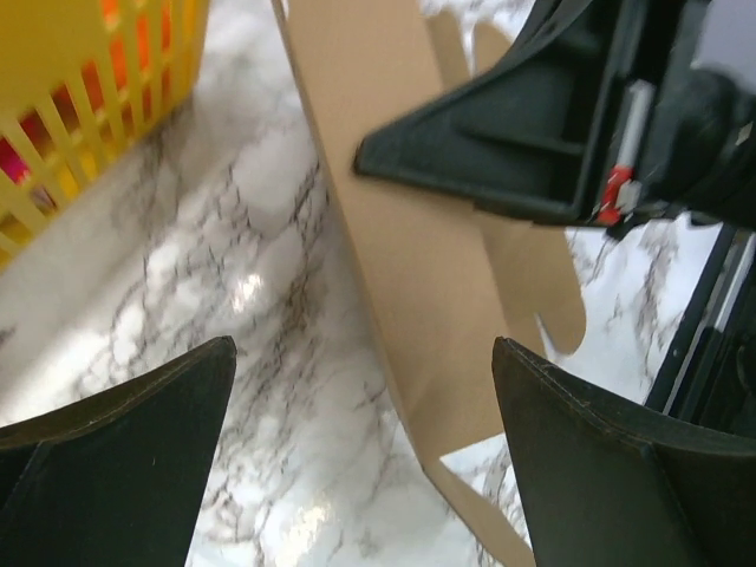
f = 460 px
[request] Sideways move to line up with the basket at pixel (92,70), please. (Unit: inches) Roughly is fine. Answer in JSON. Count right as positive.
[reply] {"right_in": -4}
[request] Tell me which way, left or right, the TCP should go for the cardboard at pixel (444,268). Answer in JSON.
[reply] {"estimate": "right"}
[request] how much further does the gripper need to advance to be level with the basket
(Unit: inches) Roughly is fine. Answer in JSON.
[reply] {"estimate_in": 4}
